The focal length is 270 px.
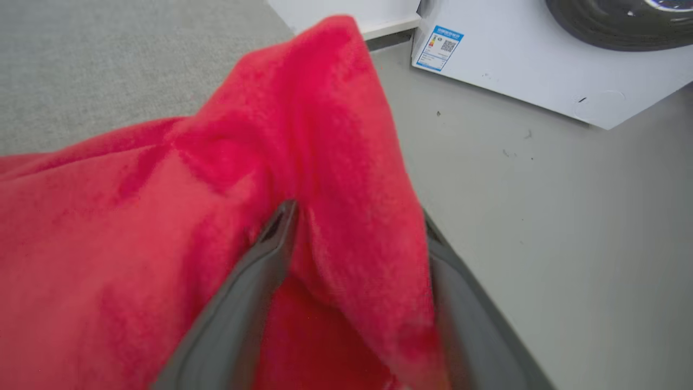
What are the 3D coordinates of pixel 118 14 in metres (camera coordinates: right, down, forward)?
(-0.153, -0.120, 0.170)

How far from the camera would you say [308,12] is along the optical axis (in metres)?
0.50

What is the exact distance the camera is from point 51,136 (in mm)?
117

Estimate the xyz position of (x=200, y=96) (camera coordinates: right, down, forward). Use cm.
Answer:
(-8.3, -5.5, 15.0)

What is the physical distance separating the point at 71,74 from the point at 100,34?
3.9cm

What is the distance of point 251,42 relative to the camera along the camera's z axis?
187 millimetres

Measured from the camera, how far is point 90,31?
0.511 feet

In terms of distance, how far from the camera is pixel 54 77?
133mm

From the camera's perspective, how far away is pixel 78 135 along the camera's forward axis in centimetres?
12.1

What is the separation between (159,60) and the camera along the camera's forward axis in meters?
0.16

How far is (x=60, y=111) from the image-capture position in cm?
12.4
